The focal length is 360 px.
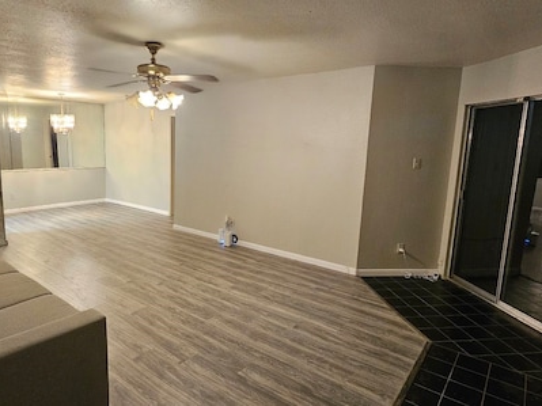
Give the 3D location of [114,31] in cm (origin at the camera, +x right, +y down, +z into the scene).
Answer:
(-127, -139, 284)

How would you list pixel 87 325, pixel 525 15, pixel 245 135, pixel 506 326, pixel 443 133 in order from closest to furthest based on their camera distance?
pixel 87 325 → pixel 525 15 → pixel 506 326 → pixel 443 133 → pixel 245 135

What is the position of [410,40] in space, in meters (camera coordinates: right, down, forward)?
(1.14, -1.34, 3.05)

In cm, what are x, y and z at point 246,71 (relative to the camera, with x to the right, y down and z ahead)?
(-31, -161, 440)

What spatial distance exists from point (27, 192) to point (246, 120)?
5.25m

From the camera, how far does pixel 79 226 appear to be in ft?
20.3

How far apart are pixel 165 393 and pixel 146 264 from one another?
244 centimetres

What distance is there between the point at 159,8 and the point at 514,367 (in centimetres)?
350

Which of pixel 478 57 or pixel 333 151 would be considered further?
pixel 333 151

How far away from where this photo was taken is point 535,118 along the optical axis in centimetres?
337

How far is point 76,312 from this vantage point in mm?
2008

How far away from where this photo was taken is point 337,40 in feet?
10.0

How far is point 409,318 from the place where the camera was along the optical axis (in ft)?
10.9

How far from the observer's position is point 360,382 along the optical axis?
2405 mm

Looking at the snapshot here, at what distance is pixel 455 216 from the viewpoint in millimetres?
4266

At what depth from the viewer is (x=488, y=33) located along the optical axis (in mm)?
2883

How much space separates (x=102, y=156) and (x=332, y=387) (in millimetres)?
7977

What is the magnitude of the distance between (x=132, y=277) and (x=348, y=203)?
8.61 feet

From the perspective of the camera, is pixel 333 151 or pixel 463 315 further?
pixel 333 151

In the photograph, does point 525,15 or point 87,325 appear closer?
point 87,325

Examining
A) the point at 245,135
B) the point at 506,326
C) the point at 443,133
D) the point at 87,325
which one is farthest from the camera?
the point at 245,135

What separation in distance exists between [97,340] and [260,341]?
133cm

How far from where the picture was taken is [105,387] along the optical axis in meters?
1.89
